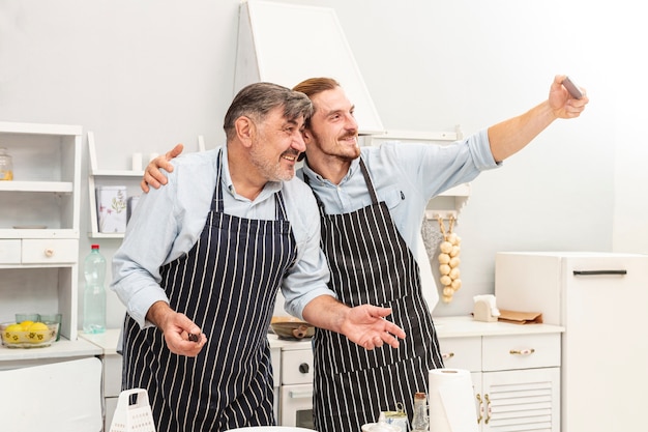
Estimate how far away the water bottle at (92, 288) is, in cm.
340.4
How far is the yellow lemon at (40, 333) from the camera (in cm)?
298.4
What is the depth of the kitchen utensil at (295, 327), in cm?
317.2
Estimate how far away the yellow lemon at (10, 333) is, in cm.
297.5
